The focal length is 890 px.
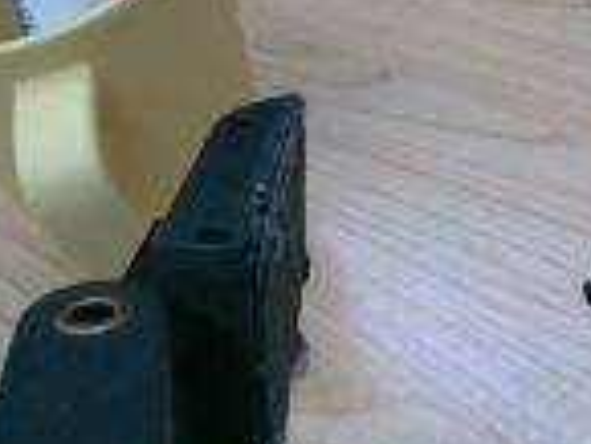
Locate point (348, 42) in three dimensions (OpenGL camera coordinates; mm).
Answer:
(19, 64, -312)

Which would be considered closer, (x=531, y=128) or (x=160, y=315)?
(x=160, y=315)

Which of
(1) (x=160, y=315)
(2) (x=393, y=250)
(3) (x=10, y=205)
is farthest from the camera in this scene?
(3) (x=10, y=205)

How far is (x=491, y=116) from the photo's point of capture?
0.276m

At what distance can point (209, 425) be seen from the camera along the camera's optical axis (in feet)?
0.267

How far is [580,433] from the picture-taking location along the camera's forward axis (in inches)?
8.22

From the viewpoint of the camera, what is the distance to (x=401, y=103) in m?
0.288

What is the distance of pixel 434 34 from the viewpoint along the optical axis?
1.000 ft

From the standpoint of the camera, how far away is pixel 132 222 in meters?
0.190

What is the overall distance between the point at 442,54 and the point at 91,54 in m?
0.146

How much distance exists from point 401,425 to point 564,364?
0.142 feet

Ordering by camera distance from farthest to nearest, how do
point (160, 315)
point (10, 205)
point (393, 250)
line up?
point (10, 205)
point (393, 250)
point (160, 315)

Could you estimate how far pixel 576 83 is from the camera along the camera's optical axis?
275 mm

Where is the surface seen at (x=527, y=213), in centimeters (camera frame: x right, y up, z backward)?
(6.7, 0.2, -25.0)

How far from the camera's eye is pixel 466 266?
0.244 meters

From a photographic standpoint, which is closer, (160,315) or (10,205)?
(160,315)

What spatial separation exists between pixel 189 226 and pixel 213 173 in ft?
0.035

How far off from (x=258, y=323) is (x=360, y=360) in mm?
160

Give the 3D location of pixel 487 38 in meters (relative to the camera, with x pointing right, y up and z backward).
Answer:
(0.067, 0.063, -0.298)

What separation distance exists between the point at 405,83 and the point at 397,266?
0.241 feet

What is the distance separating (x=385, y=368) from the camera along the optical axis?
0.232m

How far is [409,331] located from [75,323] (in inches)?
6.73
